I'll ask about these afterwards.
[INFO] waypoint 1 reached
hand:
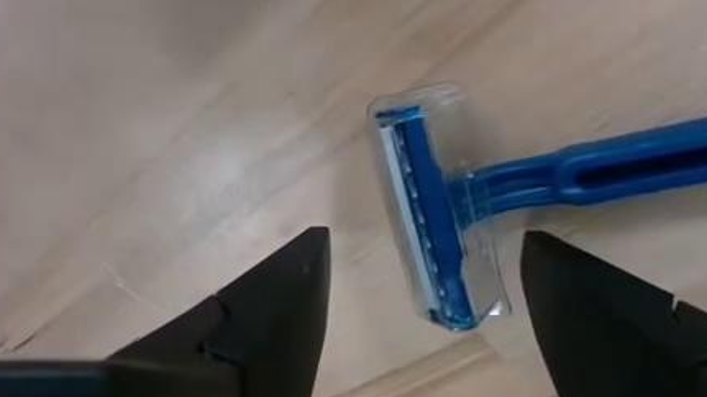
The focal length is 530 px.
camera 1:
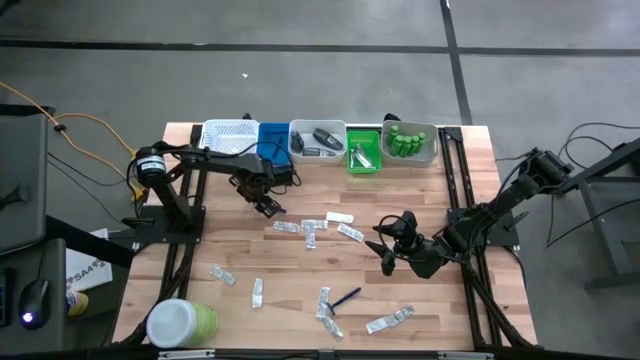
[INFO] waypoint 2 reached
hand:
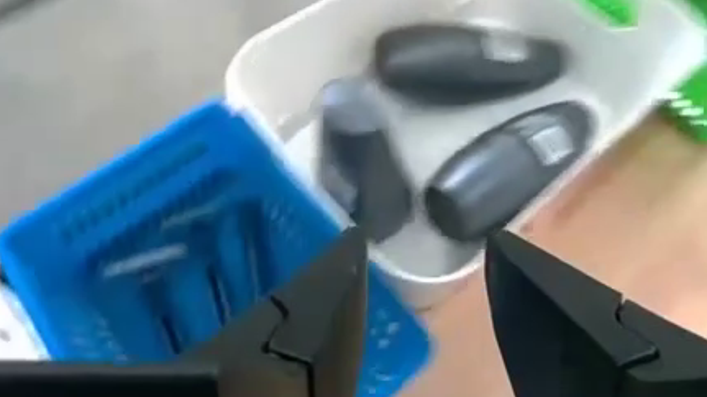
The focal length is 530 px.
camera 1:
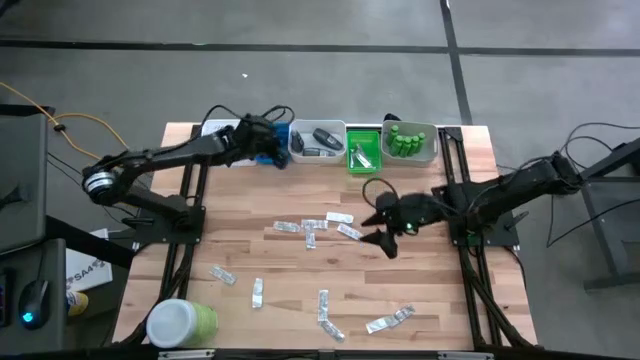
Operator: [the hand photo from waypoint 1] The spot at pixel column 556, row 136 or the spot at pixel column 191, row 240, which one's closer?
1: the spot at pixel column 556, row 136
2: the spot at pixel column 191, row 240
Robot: 1: the spot at pixel column 556, row 136
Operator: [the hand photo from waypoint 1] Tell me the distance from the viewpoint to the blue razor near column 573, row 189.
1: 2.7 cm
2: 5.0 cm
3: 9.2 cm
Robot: 3: 9.2 cm
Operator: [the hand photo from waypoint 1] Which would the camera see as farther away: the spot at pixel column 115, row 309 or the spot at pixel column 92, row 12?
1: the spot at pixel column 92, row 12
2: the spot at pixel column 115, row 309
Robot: 2: the spot at pixel column 115, row 309
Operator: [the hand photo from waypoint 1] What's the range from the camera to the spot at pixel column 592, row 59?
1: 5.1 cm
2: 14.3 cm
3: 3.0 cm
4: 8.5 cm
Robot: 4: 8.5 cm
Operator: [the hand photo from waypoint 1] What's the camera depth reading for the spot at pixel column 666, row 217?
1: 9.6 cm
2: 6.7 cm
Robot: 1: 9.6 cm
